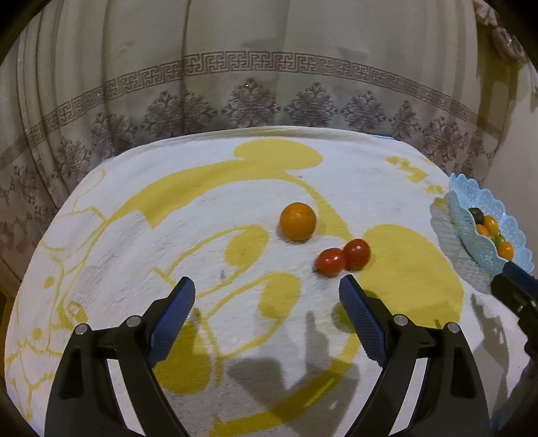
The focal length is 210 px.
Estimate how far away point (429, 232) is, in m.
0.22
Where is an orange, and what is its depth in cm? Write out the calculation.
Position in the image: (298, 217)
Opposite edges: (289, 238), (306, 204)
Apparent size = sqrt((306 - 289)^2 + (238 - 204)^2) = 38 px
Actual size ≈ 3.8 cm
Distance = focal length * actual size / apparent size = 210 * 3.8 / 38 = 21.0 cm
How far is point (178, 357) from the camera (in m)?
0.12
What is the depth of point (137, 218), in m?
0.22
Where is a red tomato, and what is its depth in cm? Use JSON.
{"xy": [357, 252], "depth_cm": 17.9}
